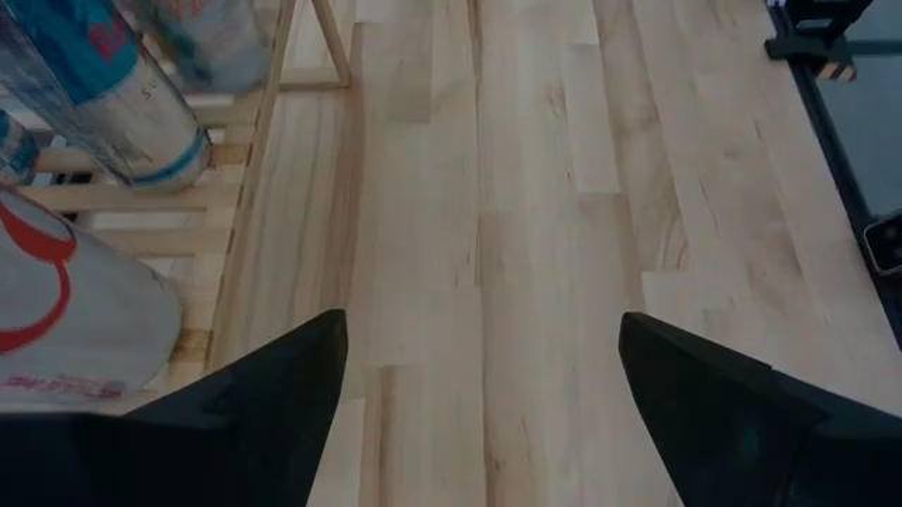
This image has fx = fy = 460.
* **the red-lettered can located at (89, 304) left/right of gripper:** Left
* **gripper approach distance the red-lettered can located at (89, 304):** 4.1 cm
